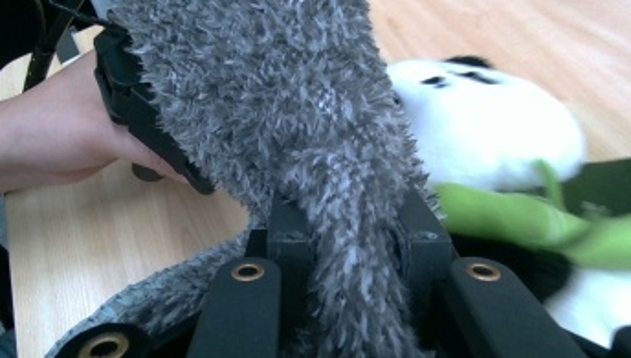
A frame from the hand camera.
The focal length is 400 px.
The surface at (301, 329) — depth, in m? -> 0.078
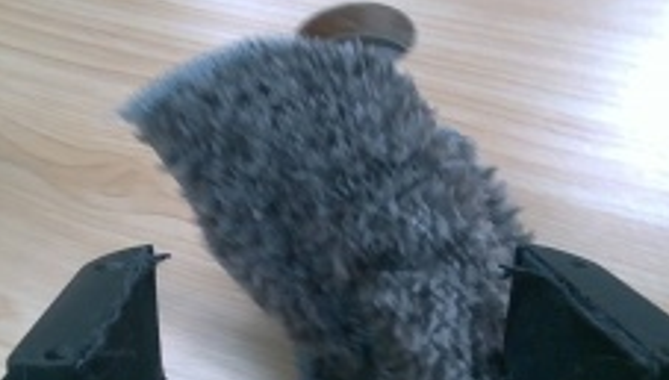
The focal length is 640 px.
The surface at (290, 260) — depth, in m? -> 0.132
